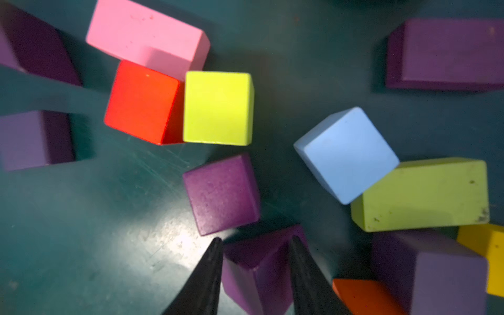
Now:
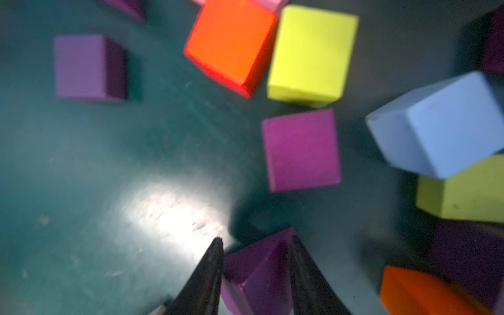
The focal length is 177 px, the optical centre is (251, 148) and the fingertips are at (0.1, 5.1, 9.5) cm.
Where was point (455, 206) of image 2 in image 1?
[376, 220]
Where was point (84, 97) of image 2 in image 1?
[31, 167]
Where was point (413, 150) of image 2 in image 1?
[320, 179]
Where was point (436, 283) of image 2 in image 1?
[376, 290]
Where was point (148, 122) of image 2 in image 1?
[98, 177]
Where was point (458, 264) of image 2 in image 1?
[387, 270]
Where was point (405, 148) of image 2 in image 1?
[318, 177]
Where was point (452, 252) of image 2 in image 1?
[383, 260]
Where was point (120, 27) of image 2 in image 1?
[62, 93]
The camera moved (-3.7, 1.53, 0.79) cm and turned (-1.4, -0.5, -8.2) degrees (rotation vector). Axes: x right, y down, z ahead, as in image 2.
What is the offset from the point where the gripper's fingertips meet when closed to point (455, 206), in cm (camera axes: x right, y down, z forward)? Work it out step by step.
Match in image 1: (376, 220)
Lens distortion: small
With the camera's turn undone = (376, 220) rotated by (1.4, 0.5, 8.2) degrees = (366, 232)
Shift in x = 366 - 455 = -89 px
Pixels from centre = 366 - 251 = 115 px
Depth = (focal length · move right - pixels from centre · move ahead) / shift = (177 · (-3.7) - 115 · 0.79) / (-89) = (-654.9 - 90.85) / (-89) = -745.75 / (-89) = 8.4 cm
Right of the camera ≈ 9.7 cm
Down from the camera ≈ 2.6 cm
Offset = (right, down, depth) - fingertips = (9.7, 2.6, 8.4) - (0.1, 5.1, 9.5) = (9.6, -2.5, -1.1) cm
Between the fingers? no
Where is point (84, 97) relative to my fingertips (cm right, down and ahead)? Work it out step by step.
Match in image 1: (31, 167)
Lens distortion: small
With the camera's turn undone = (31, 167) rotated by (1.4, 0.5, 8.2) degrees = (35, 131)
Shift in x = 35 - 84 = -49 px
Pixels from centre = 35 - 251 = -216 px
Depth = (focal length · move right - pixels from centre · move ahead) / shift = (177 · (-3.7) - (-216) · 0.79) / (-49) = (-654.9 - (-170.64)) / (-49) = -484.26 / (-49) = 9.9 cm
Right of the camera ≈ -9.4 cm
Down from the camera ≈ -2.7 cm
Offset = (right, down, depth) - fingertips = (-9.4, -2.7, 9.9) - (0.1, 5.1, 9.5) = (-9.5, -7.8, 0.4) cm
Between the fingers? no
